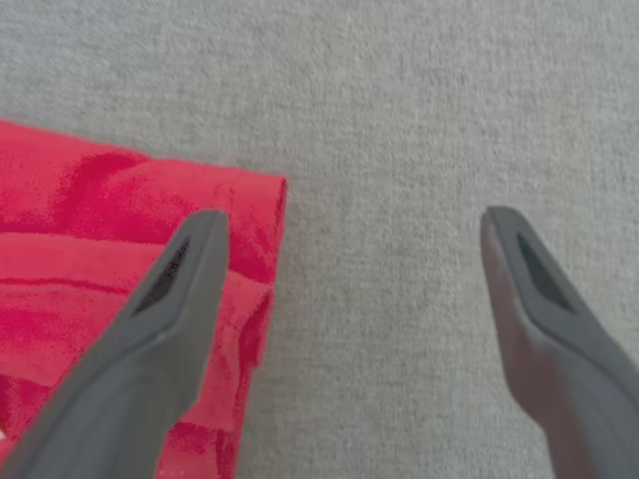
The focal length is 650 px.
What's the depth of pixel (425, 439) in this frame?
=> About 7.3 in
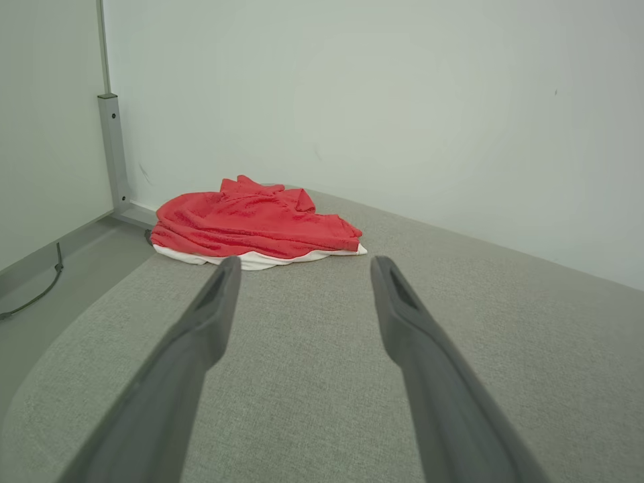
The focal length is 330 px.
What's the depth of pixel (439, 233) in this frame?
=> About 20.1 in
